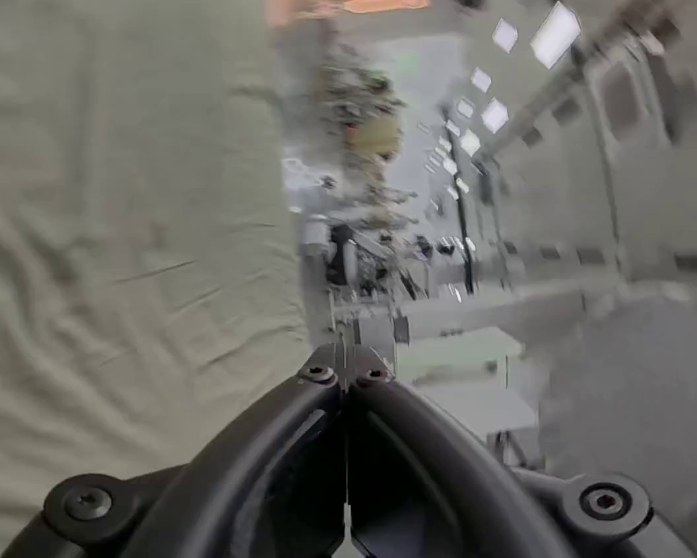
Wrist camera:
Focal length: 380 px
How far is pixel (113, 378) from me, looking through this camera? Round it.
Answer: 36 centimetres
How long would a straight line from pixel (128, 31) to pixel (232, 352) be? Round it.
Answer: 58 centimetres
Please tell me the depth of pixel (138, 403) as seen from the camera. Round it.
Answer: 41 centimetres
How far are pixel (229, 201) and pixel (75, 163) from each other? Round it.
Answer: 40 centimetres
